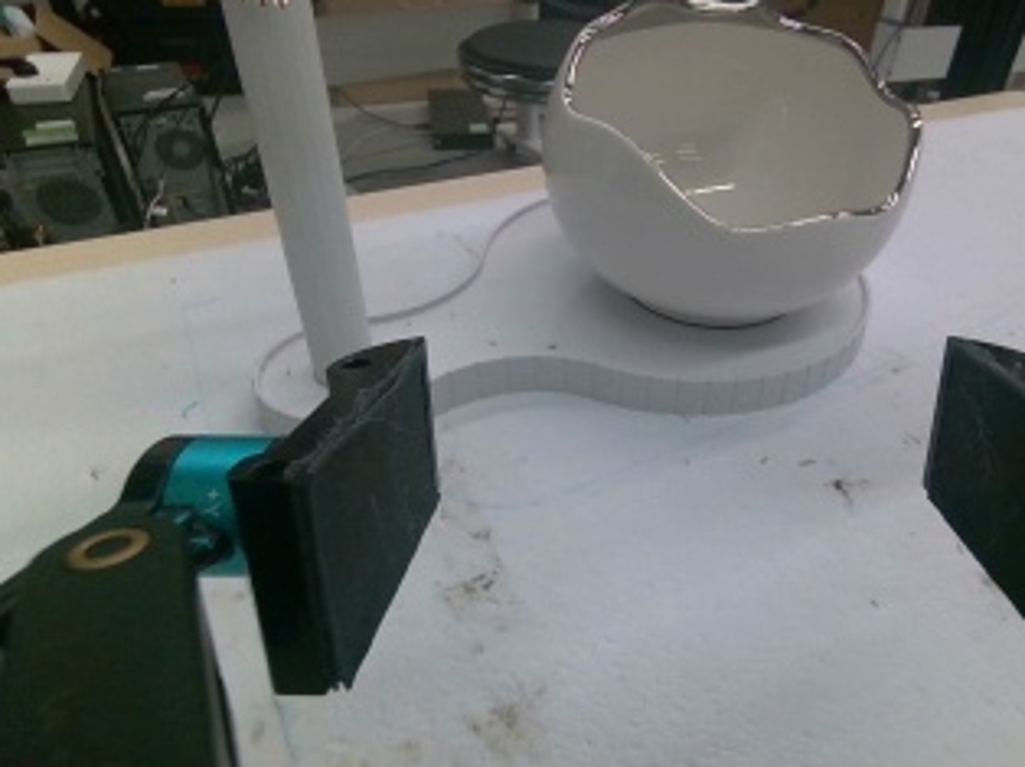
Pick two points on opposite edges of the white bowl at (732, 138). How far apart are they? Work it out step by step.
Real span ≈ 12.3 cm
Edge pixels: (559, 82), (885, 239)
Span in the image = sqrt((885 - 559)^2 + (239 - 82)^2) = 362 px
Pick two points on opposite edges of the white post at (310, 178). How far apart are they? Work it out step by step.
Real span ≈ 2.0 cm
Edge pixels: (268, 186), (342, 172)
Span in the image = sqrt((342 - 268)^2 + (186 - 172)^2) = 75 px
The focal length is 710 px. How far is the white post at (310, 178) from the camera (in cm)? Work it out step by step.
Depth = focal length * real span / span in the image = 710 * 2.0 / 75 = 18.9 cm
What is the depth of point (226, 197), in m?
1.496
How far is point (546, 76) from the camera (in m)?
1.042
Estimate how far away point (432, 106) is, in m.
2.329
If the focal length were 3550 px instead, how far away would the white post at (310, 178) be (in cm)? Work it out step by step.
Depth = focal length * real span / span in the image = 3550 * 2.0 / 75 = 94.7 cm
